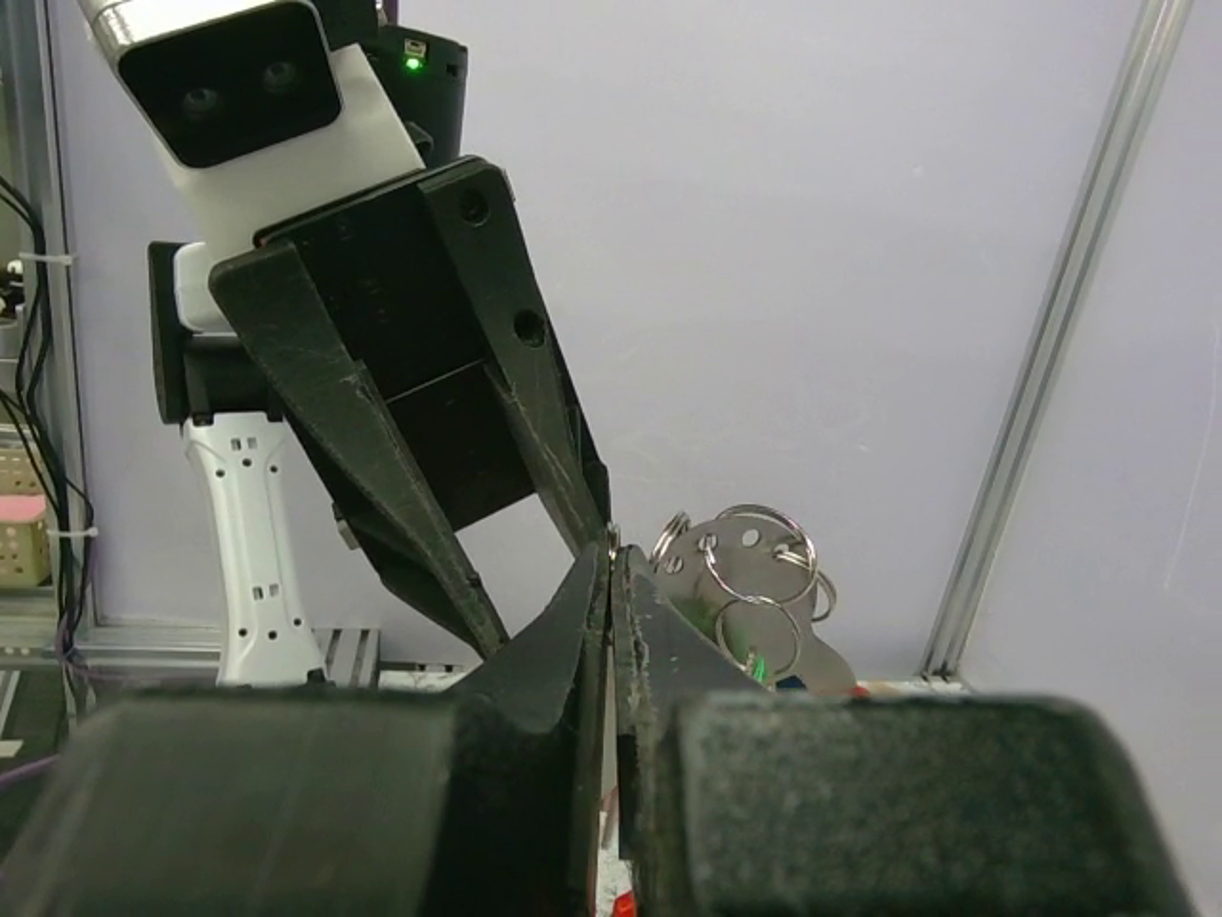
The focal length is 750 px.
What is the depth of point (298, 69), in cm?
16.1
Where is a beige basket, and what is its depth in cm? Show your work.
Pixel: (23, 514)
Opposite edges: (24, 495), (24, 587)
Span in pixels = 587 - 495 = 92 px
Real span ≈ 10.5 cm
Depth = focal length * real span / span in pixels = 750 * 10.5 / 92 = 85.6 cm
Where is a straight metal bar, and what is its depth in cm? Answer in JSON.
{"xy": [1131, 106], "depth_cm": 76.9}
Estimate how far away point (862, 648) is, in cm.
98.0
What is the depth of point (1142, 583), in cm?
73.7
